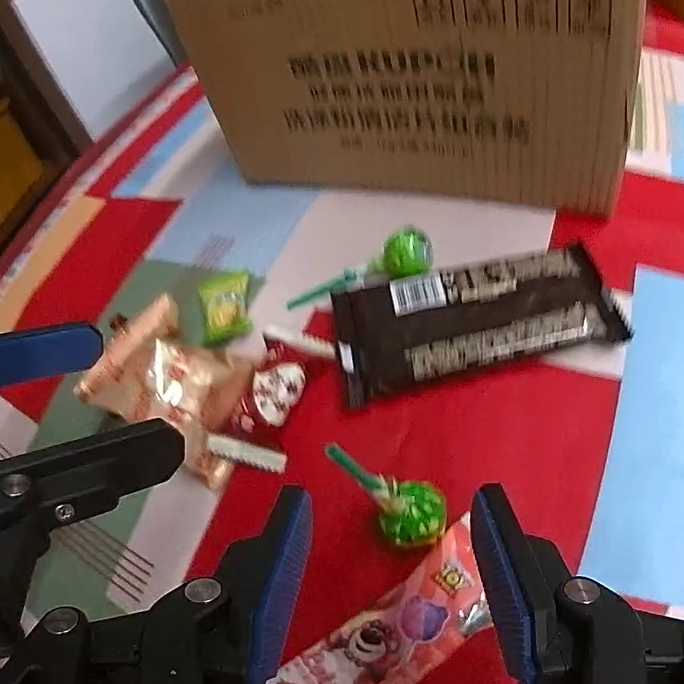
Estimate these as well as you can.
| the long black packet at <481, 318> tip-to-tip length | 12.7 centimeters |
| farther item, the tall cardboard box at <433, 62> vs the pink packet at <377, 654> | the tall cardboard box |
| the small green lollipop at <409, 514> observed depth | 16.6 centimeters |
| the pink packet at <377, 654> → the long black packet at <481, 318> length | 14.1 centimeters |
